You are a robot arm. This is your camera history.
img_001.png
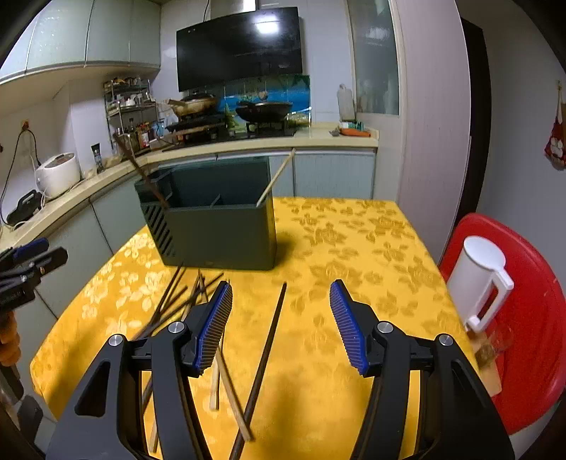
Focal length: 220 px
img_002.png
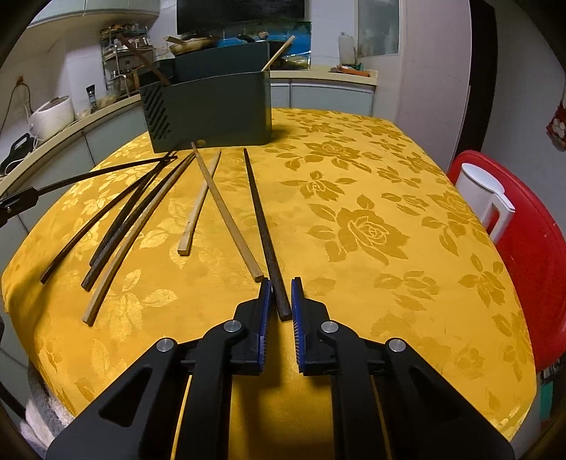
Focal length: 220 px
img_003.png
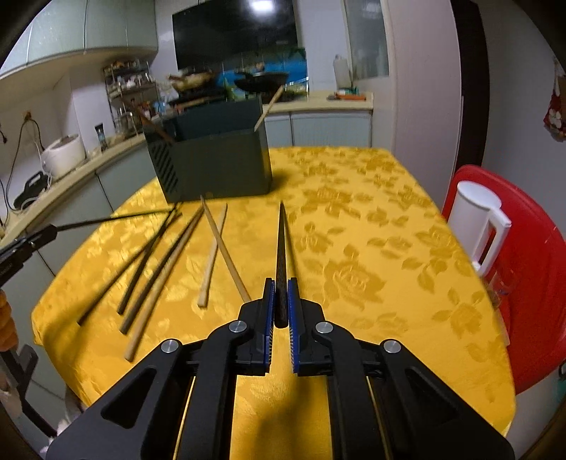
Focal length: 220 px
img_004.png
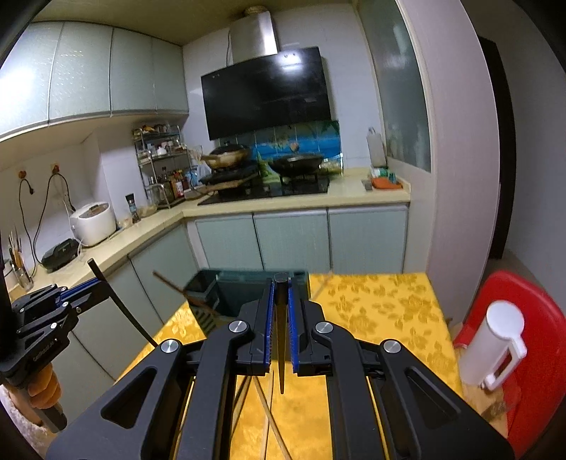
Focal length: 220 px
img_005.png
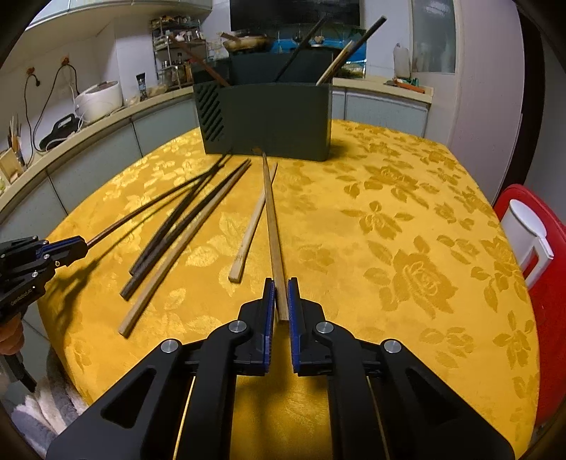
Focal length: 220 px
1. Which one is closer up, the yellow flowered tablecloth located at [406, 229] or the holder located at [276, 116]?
Pretty sure it's the yellow flowered tablecloth.
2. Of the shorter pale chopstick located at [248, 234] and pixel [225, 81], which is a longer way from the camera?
Pixel [225, 81] is the more distant one.
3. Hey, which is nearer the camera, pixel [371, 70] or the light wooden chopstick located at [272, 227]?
The light wooden chopstick located at [272, 227] is closer.
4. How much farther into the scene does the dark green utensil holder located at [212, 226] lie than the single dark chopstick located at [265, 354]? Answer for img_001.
8.8 cm, approximately.
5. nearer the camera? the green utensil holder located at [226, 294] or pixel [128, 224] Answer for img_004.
It's the green utensil holder located at [226, 294].
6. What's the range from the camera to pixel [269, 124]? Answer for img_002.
Close to 32.4 cm.
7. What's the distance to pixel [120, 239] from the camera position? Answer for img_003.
That's 31.3 cm.
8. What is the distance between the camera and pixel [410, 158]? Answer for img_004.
Estimated at 81.8 cm.
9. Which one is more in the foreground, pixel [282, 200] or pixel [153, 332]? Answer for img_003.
I'd say pixel [153, 332].
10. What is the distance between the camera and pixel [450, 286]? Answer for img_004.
It's roughly 68.0 cm from the lens.
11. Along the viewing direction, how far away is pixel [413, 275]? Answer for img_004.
Approximately 51.0 cm.
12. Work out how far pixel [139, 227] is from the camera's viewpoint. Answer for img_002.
It's roughly 17.5 cm from the lens.
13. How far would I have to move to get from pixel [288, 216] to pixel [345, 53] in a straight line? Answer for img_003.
Just about 147.1 cm.
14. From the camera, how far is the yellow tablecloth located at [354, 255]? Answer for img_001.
I'd say 35.8 cm.
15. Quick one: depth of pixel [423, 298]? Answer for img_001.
Around 25.6 cm.
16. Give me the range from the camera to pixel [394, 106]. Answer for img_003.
It's roughly 59.8 cm from the lens.
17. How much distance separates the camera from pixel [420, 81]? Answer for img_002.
50.1 cm.
